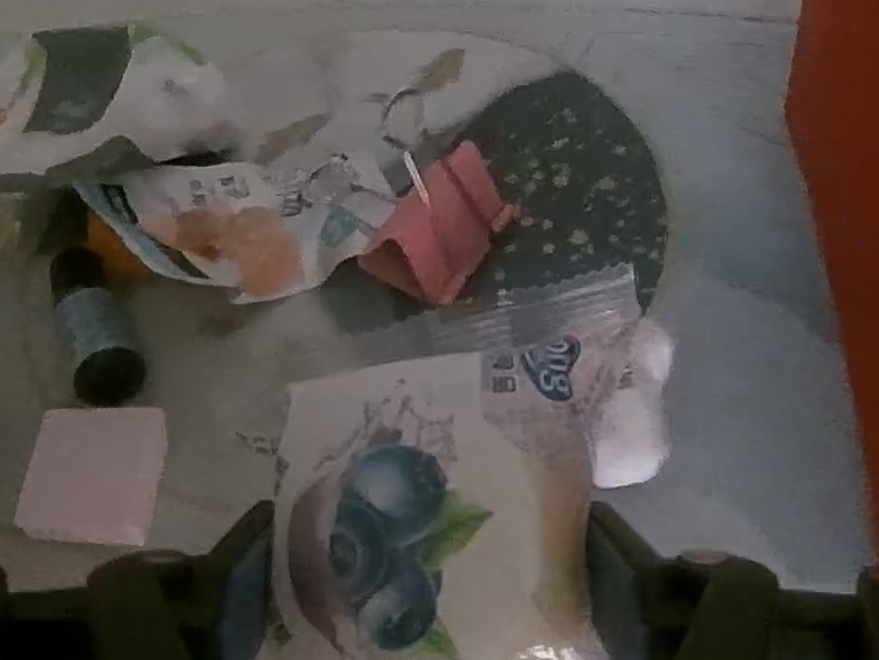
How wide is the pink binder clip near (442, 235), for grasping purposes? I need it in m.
about 0.033 meters
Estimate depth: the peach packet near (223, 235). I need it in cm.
about 28.1 centimeters
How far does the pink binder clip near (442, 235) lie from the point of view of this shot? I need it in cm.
about 27.5 centimeters
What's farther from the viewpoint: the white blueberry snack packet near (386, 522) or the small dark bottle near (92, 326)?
the small dark bottle
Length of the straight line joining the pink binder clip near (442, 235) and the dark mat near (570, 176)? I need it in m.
about 0.065 meters
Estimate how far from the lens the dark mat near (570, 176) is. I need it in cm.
about 31.1 centimeters
